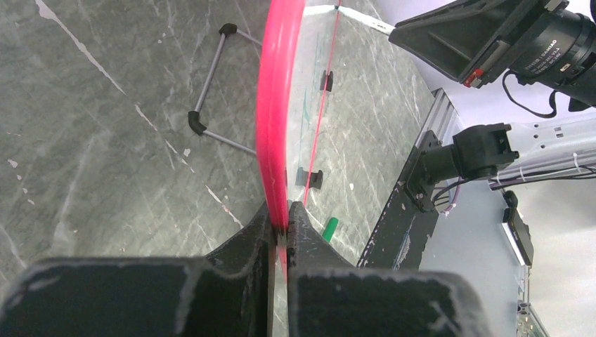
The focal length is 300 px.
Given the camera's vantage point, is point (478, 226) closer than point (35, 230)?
No

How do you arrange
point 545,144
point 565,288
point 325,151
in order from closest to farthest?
point 325,151, point 545,144, point 565,288

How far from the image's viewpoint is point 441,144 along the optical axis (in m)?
0.685

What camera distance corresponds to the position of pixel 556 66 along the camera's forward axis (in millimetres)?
260

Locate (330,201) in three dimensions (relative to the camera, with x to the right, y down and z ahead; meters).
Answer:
(0.046, 0.042, 0.415)

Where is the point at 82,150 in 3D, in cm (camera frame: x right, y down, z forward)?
(-17.6, -1.6, 24.6)

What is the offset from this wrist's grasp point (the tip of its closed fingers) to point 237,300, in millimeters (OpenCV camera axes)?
(-3, 3, -102)

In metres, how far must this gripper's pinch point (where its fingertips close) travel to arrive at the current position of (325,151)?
0.291

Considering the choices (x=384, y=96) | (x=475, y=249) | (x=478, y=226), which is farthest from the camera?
(x=478, y=226)

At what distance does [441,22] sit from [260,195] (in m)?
0.249

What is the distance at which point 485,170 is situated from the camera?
19.36 inches

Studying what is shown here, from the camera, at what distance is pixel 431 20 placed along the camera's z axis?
0.914ft

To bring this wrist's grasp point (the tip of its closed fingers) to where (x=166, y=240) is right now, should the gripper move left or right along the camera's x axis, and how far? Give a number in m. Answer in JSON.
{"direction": "left", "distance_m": 0.111}

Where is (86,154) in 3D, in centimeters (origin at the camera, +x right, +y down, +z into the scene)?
(-17.4, -1.3, 24.8)

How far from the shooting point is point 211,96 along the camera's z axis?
33.7 cm

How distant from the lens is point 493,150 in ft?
1.593

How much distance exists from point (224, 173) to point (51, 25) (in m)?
0.195

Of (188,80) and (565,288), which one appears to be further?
(565,288)

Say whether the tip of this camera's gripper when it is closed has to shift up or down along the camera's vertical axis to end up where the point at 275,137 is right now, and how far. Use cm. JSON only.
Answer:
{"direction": "up", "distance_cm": 2.5}

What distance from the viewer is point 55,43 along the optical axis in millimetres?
253

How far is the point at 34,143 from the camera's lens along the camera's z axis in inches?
8.97

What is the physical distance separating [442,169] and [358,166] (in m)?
0.189

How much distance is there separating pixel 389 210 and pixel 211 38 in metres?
0.362

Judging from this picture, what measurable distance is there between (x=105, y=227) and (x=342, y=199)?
0.951ft

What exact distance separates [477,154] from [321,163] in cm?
27.4

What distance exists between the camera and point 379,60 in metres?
0.609

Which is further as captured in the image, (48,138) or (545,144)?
(545,144)
